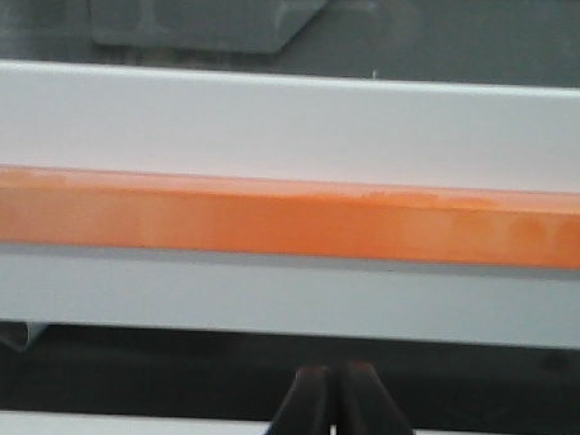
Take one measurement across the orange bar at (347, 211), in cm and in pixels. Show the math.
Real size ≈ 2.6 cm
Opposite edges: (346, 256), (349, 185)
Size in the image = sqrt((349 - 346)^2 + (256 - 185)^2) = 71 px
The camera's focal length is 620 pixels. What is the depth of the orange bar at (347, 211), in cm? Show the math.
Depth = focal length * real size / size in the image = 620 * 2.6 / 71 = 22.7 cm
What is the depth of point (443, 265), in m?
0.230
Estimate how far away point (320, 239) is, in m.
0.220
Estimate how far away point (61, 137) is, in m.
0.231
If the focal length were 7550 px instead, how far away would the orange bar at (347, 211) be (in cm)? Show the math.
Depth = focal length * real size / size in the image = 7550 * 2.6 / 71 = 276.5 cm
